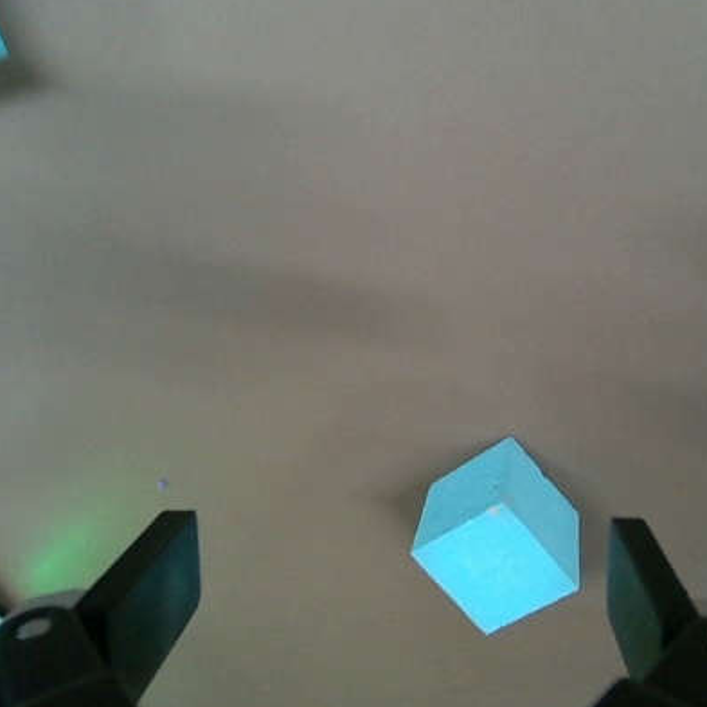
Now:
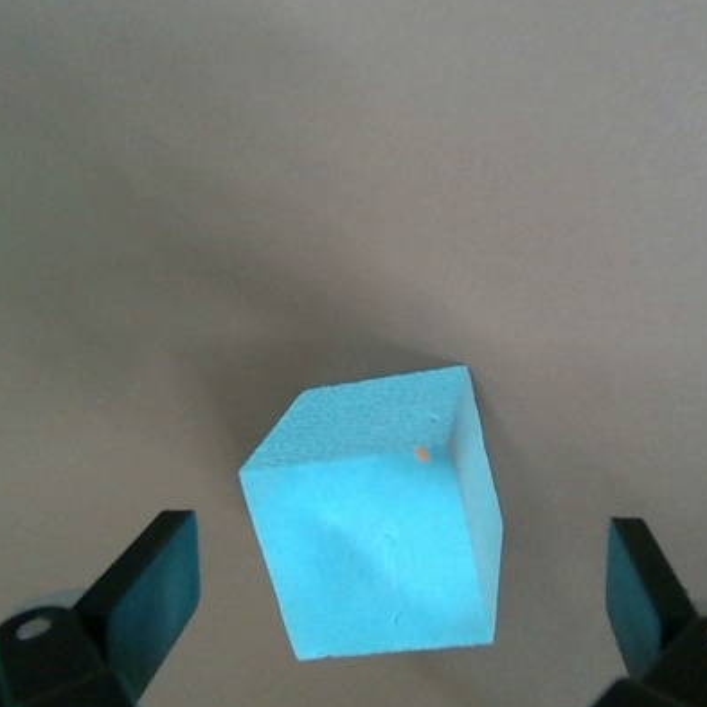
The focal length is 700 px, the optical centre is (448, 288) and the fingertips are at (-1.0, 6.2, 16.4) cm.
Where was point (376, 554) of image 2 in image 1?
[499, 572]
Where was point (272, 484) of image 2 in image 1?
[430, 555]
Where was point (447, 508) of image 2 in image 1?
[522, 536]
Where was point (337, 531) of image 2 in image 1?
[473, 567]
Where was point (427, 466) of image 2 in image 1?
[500, 516]
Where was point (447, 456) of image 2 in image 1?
[507, 506]
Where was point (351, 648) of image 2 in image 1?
[510, 624]
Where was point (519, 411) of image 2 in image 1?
[567, 448]
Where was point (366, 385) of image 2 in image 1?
[460, 471]
